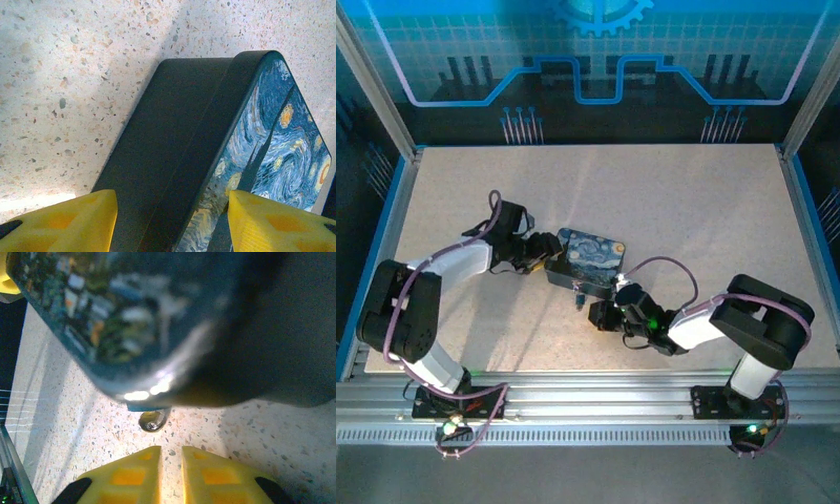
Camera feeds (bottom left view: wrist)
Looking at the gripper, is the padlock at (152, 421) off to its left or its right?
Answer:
Left.
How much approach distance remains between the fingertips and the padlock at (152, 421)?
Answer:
Approx. 31 millimetres.
